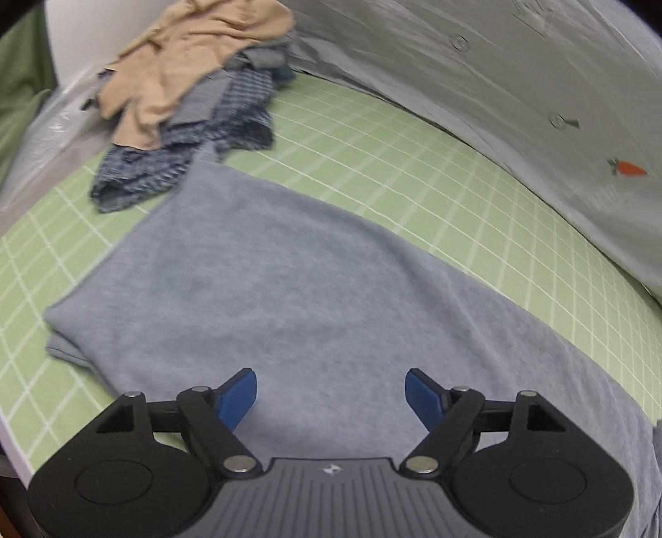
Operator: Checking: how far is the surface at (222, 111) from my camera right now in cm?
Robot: approximately 30.7 cm
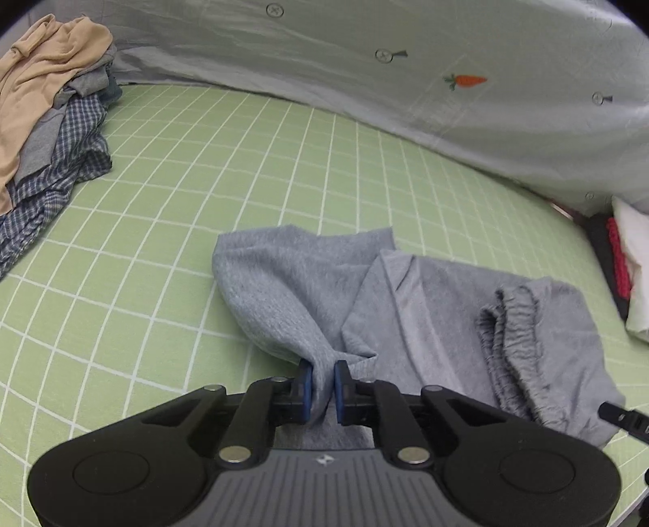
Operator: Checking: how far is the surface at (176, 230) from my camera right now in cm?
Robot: approximately 24.2 cm
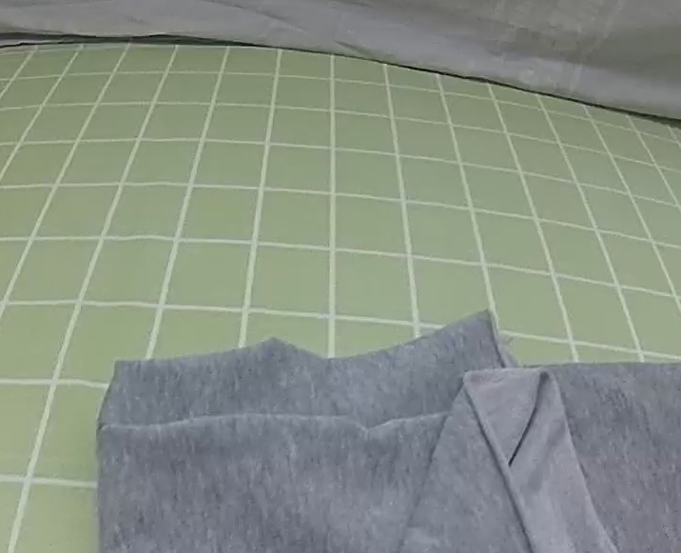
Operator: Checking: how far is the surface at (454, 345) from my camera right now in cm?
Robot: approximately 30.0 cm
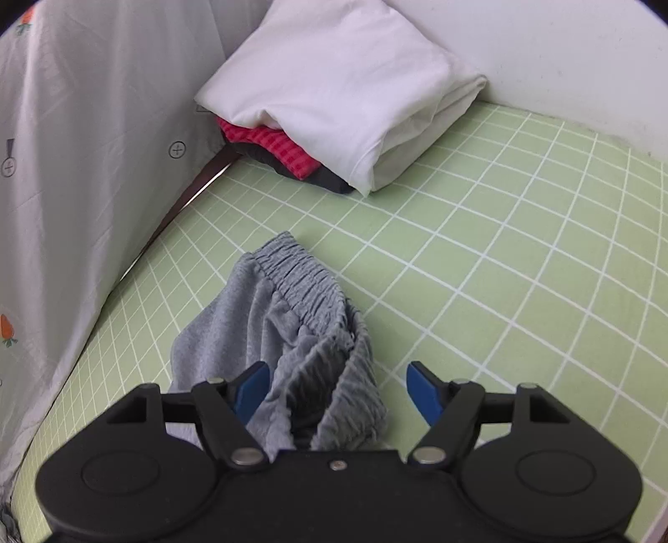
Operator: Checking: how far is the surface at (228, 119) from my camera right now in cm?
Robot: approximately 33.0 cm
